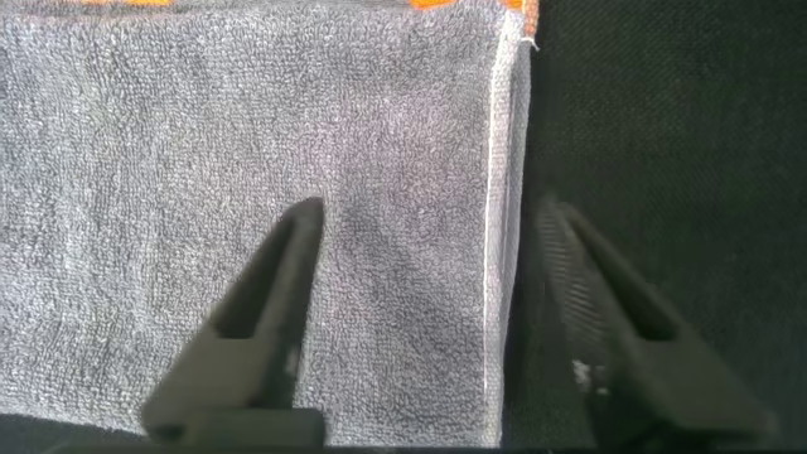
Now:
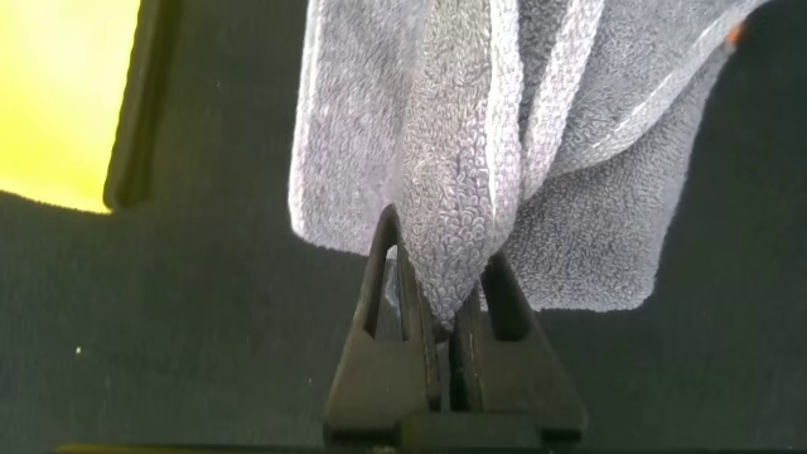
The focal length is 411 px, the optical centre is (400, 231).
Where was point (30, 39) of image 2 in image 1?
out of view
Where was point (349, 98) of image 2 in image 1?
out of view
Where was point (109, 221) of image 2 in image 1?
out of view
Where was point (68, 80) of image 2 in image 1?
out of view
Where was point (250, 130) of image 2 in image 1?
out of view
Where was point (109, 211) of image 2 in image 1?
out of view
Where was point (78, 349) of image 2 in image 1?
out of view
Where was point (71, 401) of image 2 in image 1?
out of view
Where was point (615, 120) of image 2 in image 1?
out of view
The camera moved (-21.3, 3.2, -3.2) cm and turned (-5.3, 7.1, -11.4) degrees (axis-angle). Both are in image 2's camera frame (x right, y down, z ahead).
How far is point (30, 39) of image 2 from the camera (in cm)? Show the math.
Match in image 1: out of view, so can't triangulate
Depth by eye: about 18.6 cm
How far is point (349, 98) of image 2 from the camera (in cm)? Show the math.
Match in image 1: out of view, so can't triangulate
Depth by eye: about 15.6 cm
